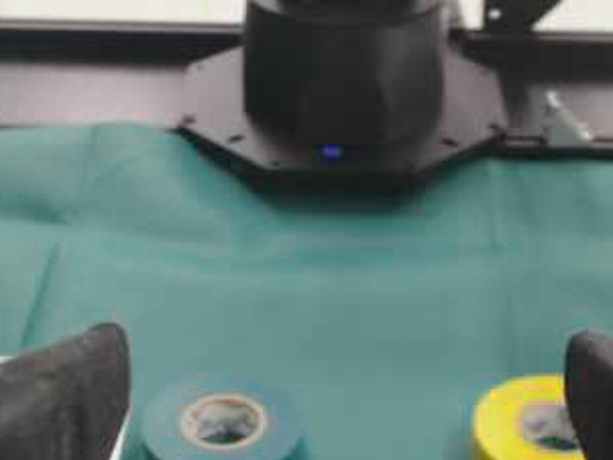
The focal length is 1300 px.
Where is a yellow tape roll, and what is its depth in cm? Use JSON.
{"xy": [530, 458], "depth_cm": 56.0}
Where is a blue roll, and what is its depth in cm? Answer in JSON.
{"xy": [223, 434], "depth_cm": 58.4}
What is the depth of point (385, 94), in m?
0.76
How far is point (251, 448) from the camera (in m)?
0.56
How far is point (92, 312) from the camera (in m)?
0.66
